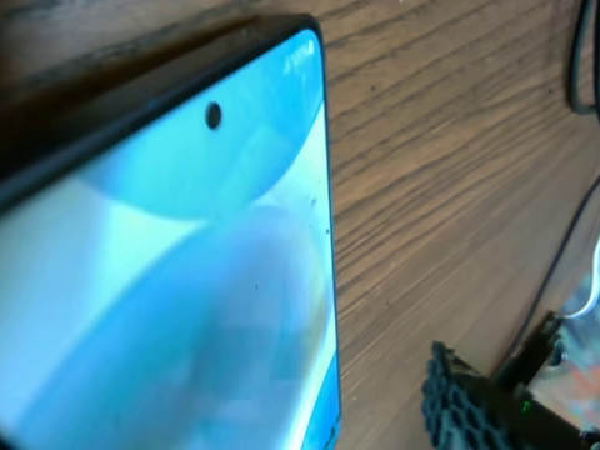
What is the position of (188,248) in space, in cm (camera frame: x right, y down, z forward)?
(-1.8, 0.4, 6.7)

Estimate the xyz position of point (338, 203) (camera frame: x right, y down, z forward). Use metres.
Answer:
(0.011, -0.006, 0.114)

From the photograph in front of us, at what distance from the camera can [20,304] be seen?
0.049 m

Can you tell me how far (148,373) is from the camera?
68 millimetres

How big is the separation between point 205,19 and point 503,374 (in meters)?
0.487

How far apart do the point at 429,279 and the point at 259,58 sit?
0.473 feet

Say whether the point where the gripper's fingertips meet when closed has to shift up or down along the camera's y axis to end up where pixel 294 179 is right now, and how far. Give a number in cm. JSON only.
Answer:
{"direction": "up", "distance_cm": 4.3}

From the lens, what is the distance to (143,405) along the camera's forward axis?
0.070 meters

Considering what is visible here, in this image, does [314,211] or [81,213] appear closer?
[81,213]

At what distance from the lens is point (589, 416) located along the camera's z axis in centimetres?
107.9

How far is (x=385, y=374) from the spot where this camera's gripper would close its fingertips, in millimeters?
118

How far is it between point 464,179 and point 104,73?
0.140 metres

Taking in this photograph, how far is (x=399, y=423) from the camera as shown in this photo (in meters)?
0.253

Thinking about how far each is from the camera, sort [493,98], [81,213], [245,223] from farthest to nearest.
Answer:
[493,98]
[245,223]
[81,213]

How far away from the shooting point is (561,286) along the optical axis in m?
0.482

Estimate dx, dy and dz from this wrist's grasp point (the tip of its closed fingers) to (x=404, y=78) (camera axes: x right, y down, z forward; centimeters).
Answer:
(2.7, -7.4, 1.6)

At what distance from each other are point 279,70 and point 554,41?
0.508 ft

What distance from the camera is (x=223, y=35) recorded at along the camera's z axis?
0.071 m

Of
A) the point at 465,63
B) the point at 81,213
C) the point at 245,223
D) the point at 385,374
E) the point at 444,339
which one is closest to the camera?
the point at 81,213

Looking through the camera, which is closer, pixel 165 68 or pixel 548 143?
pixel 165 68

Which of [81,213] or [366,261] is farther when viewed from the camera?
[366,261]

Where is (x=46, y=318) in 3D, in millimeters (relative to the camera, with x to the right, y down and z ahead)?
(-32, 12, 52)

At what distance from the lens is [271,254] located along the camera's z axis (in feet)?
0.280

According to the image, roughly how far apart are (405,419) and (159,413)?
0.227m

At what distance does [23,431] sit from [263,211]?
0.049m

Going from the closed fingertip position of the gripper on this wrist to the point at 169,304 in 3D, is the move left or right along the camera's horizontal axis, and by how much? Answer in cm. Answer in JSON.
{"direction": "left", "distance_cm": 2.3}

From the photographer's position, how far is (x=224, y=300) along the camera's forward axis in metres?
0.079
